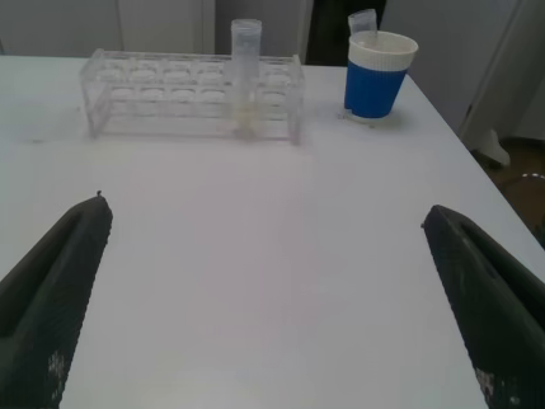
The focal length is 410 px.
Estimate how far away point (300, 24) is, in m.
1.13
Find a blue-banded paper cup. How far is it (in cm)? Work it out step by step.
Position in the image: (381, 56)
Edges: (377, 117), (384, 32)
Span in the image = √((384 - 377)² + (117 - 32)²) = 85 px
True span ≈ 10.2 cm
Depth = focal length · true span / span in the image = 410 · 10.2 / 85 = 49.2 cm
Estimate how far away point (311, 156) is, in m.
0.45
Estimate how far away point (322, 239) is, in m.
0.36
